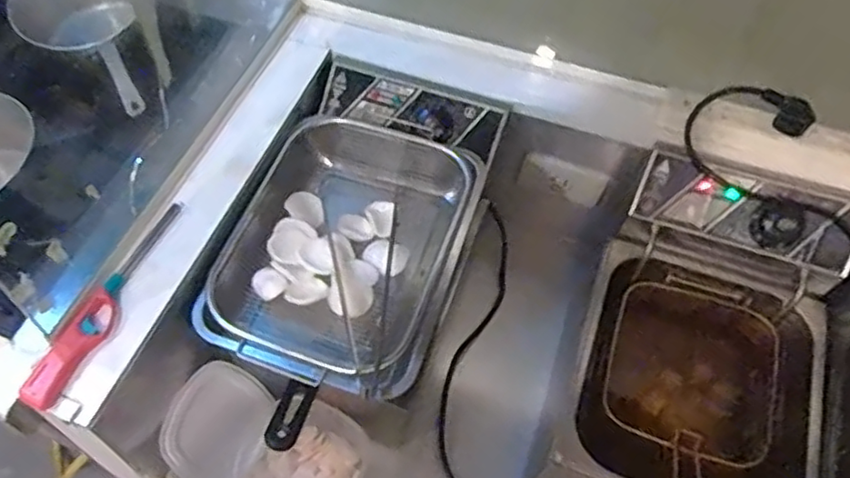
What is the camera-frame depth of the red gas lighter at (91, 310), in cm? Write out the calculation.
Edge pixels: (182, 206), (22, 403)
Real span parallel to the image plane: about 27.5 cm
Span in pixels = sqrt((182 - 22)^2 + (403 - 206)^2) = 254 px
Focal length: about 650 px
Distance from the camera = focal length * real span / span in pixels = 650 * 27.5 / 254 = 70.4 cm
